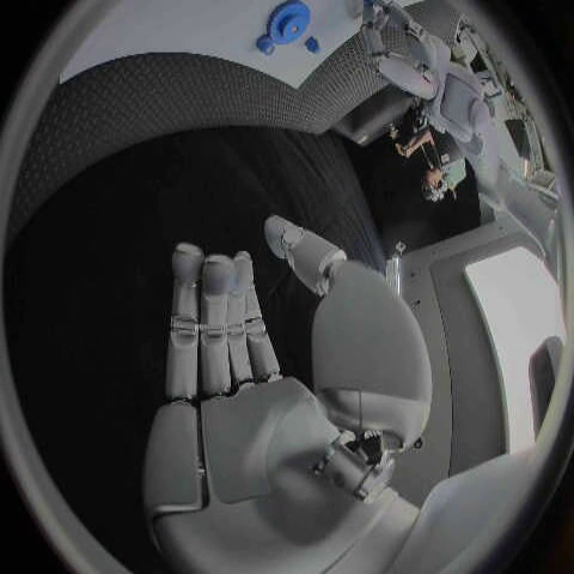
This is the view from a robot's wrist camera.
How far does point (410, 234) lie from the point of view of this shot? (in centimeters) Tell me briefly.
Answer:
Point (410, 234) appears at a camera distance of 283.1 centimeters.
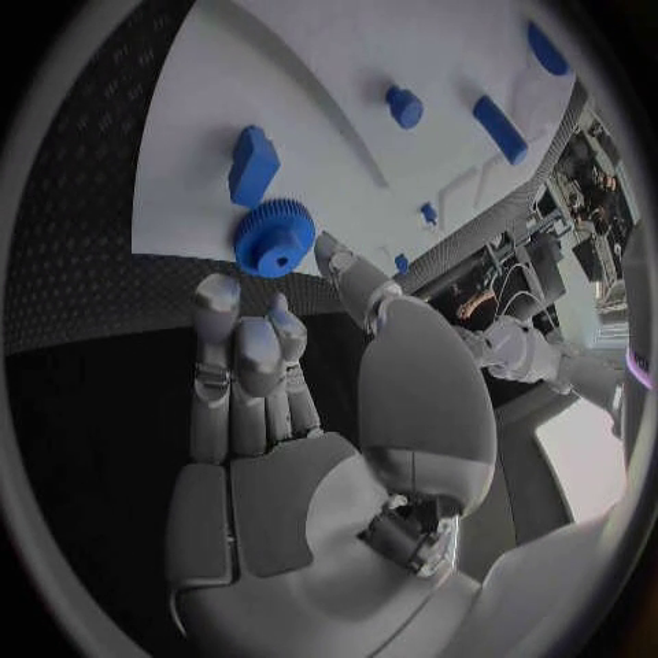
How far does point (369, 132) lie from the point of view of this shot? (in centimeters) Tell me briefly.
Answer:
Point (369, 132) appears at a camera distance of 7.3 centimeters.
